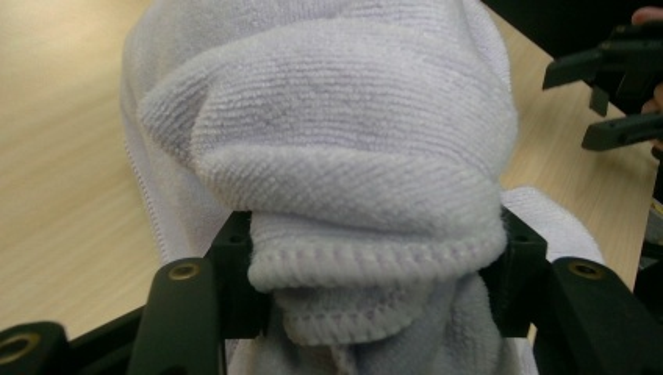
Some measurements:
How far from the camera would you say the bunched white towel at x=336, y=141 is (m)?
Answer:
It's roughly 0.066 m from the lens.
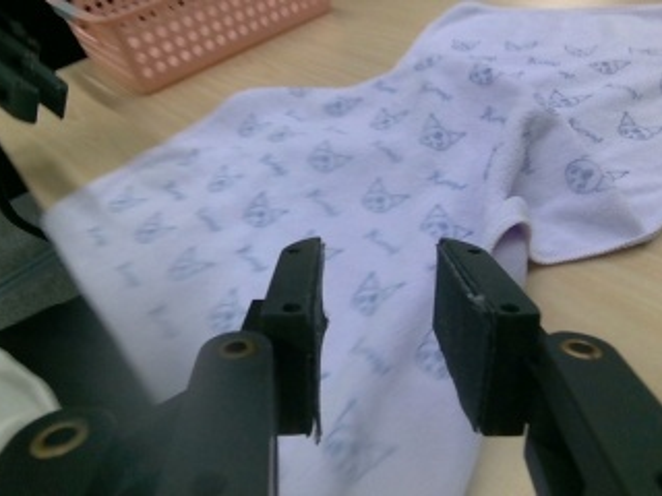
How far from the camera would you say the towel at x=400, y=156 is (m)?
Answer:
It's roughly 0.336 m from the lens.
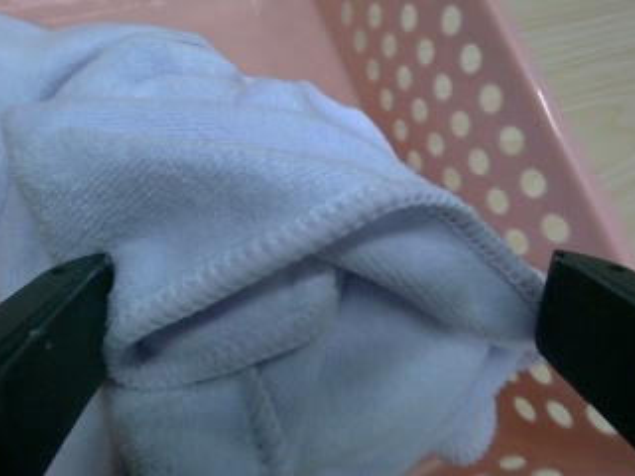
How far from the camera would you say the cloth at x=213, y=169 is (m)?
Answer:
It's roughly 0.072 m from the lens.
